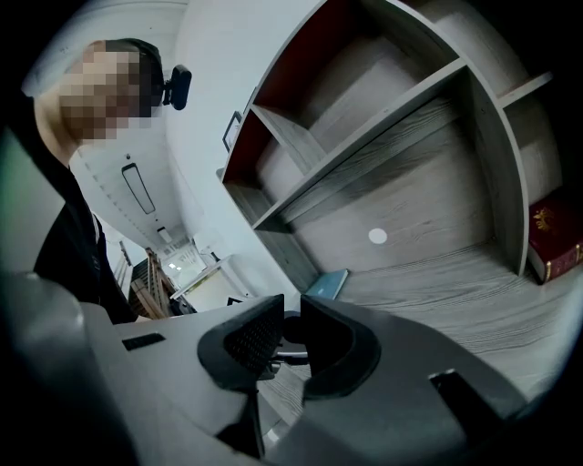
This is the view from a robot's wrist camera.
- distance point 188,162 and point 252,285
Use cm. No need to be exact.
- 140 centimetres
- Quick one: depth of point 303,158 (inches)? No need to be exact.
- 10 inches
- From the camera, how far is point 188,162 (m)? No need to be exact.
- 0.98 metres
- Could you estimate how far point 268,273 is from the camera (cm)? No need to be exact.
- 96 centimetres
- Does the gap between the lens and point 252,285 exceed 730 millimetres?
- yes
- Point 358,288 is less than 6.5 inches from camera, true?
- no
